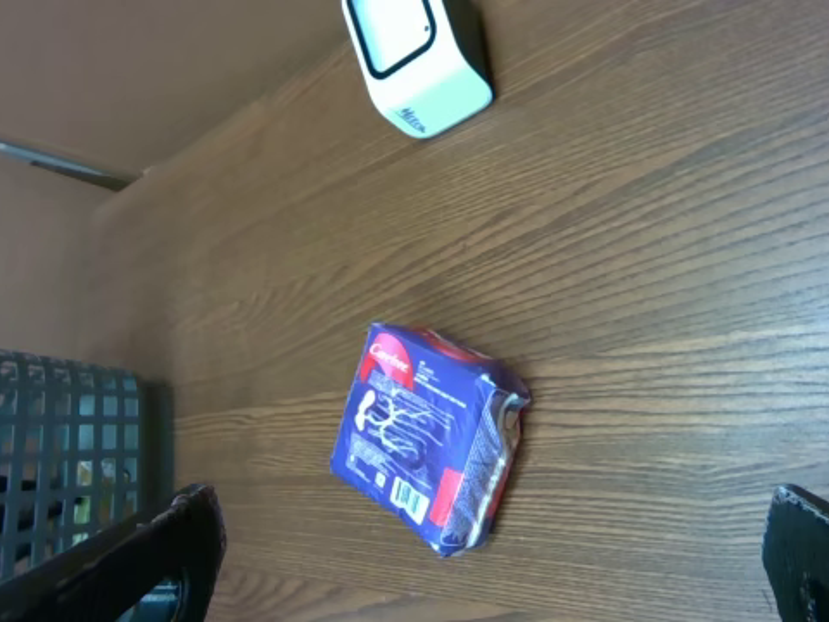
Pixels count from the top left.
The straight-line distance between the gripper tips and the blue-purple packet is 273 millimeters.
